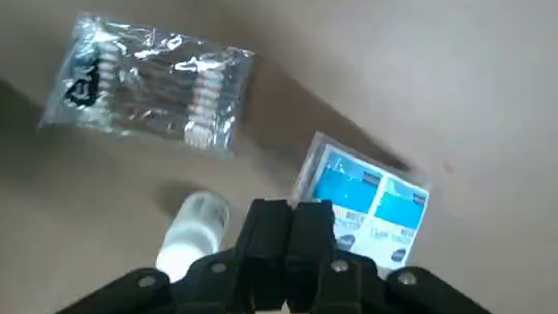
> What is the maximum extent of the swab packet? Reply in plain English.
Maybe 4.5 inches.
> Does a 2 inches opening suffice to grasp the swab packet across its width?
no
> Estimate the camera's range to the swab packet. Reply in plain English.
9.8 inches.
